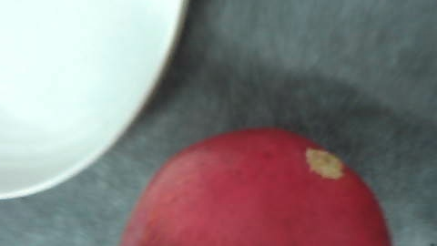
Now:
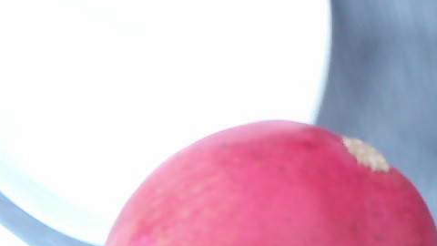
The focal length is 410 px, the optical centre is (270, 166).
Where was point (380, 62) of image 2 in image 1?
out of view
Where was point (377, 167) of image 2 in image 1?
moved
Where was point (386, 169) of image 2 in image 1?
moved
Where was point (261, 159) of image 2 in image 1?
moved
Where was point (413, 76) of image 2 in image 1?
out of view
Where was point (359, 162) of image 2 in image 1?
moved
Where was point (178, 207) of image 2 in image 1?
moved
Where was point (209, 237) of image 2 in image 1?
moved
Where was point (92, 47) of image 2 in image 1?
out of view
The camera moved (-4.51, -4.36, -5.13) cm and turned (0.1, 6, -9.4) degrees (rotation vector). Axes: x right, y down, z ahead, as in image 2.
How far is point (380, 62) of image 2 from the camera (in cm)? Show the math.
In image 1: out of view, so can't triangulate
Depth by eye: about 18.8 cm
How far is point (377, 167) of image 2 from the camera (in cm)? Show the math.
In image 1: it moved, so can't triangulate
Depth by eye: about 8.5 cm
